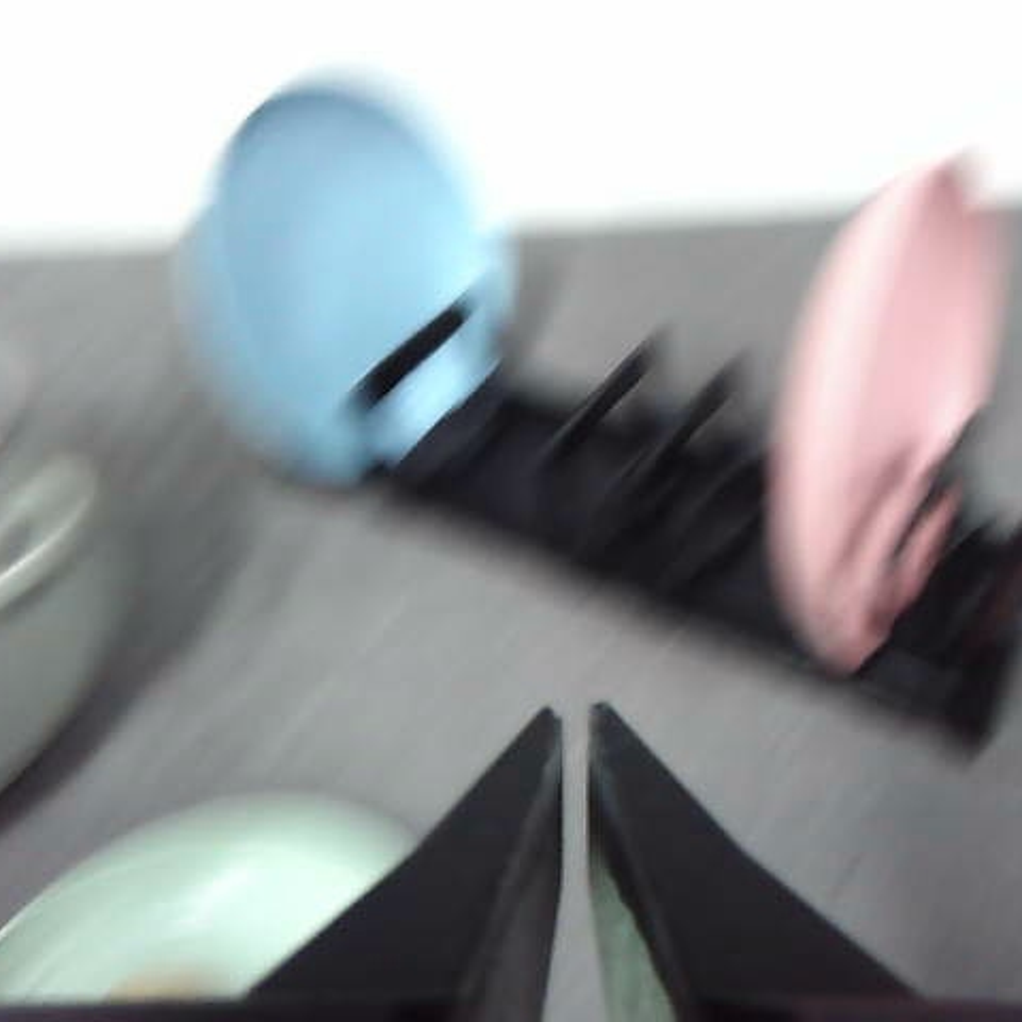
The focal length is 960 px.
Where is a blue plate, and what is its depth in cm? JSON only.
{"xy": [343, 277], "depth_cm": 53.9}
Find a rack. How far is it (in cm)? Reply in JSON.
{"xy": [724, 544], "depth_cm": 48.2}
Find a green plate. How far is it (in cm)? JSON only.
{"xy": [192, 903], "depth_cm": 36.0}
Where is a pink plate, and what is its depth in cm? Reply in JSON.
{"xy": [884, 405], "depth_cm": 44.7}
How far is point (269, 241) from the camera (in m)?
0.50
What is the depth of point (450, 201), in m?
0.56
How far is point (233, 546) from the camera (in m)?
0.53
